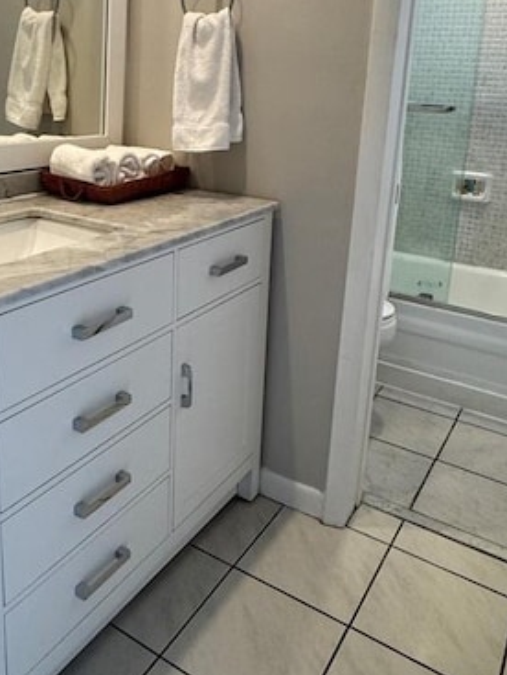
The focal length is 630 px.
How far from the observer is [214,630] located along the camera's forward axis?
163 cm

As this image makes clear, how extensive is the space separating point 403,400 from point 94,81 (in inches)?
68.8

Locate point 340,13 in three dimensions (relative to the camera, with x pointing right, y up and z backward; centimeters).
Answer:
(22, 83, -149)

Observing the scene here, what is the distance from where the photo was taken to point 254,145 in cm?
173

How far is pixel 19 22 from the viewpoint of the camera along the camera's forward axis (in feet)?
4.95

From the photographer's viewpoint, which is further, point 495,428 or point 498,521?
point 495,428

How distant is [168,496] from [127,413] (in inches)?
12.8

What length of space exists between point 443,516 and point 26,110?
170 cm

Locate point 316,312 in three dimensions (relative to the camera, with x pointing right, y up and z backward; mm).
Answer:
(170, 91, -1816)

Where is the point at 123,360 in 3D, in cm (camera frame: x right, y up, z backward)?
(-27, -3, -130)

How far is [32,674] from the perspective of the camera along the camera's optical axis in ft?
4.30

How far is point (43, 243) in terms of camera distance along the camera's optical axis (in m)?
1.53

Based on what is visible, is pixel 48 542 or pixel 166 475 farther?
pixel 166 475

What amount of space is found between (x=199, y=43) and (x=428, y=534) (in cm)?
155

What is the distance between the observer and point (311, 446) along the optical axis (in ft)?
6.48

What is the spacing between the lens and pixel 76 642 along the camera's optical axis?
142cm

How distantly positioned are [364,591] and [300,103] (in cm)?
127

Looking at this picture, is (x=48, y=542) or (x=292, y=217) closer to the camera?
(x=48, y=542)

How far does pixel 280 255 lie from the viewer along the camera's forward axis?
1803 mm

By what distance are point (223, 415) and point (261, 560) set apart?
15.7 inches

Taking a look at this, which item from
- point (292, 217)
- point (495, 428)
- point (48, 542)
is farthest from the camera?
point (495, 428)

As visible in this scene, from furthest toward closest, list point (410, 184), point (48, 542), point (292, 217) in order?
1. point (410, 184)
2. point (292, 217)
3. point (48, 542)

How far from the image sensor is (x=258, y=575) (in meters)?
1.80
